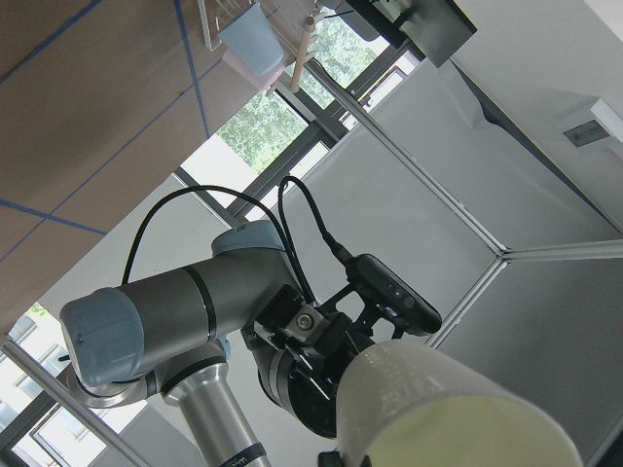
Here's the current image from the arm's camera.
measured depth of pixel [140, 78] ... 751 millimeters
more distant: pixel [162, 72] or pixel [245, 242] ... pixel [162, 72]
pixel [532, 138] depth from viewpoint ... 2939 millimeters
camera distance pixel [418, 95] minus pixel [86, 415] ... 1756 millimeters
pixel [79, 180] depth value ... 864 millimeters
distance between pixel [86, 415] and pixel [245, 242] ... 972 millimeters
